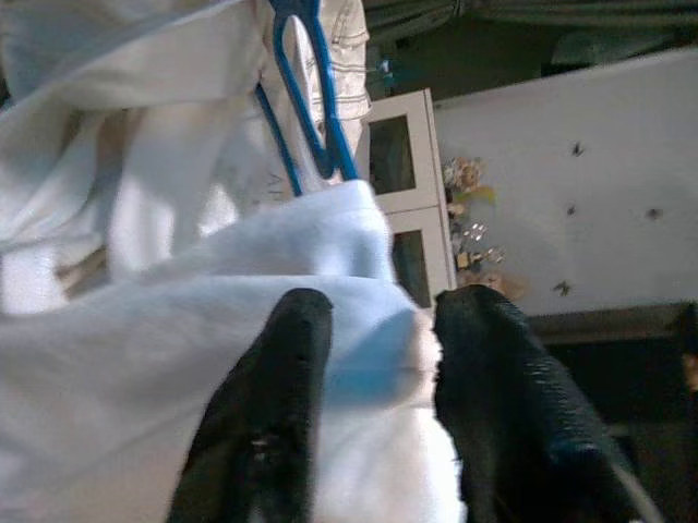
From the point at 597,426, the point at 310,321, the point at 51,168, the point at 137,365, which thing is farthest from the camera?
the point at 51,168

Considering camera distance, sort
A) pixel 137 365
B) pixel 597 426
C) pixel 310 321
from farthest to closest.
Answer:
pixel 137 365
pixel 310 321
pixel 597 426

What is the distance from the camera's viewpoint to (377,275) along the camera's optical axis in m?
0.117

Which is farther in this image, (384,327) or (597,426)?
(384,327)

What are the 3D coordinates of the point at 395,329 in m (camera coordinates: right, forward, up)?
(0.011, 0.106, -0.018)

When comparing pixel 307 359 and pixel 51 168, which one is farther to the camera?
pixel 51 168

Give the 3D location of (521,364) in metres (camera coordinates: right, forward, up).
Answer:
(0.027, 0.069, -0.017)

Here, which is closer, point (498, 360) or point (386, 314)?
point (498, 360)

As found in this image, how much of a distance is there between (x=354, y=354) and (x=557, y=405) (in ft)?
0.166

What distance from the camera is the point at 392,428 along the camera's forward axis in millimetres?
105

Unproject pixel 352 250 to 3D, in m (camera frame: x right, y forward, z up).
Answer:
(0.001, 0.116, 0.002)

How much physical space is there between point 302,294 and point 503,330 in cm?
4.0

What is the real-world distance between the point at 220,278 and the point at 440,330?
5.5 cm

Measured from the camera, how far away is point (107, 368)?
0.112 meters

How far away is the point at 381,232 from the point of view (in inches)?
4.76

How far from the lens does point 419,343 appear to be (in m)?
0.104

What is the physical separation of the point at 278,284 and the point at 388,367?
33mm

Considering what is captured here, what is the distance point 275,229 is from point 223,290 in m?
0.020

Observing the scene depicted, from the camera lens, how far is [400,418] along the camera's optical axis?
0.107 m

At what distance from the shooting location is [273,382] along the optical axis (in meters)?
0.068

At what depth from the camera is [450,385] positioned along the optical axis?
8.5 centimetres

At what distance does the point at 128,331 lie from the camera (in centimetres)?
10.8

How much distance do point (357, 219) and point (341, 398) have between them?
1.77 inches
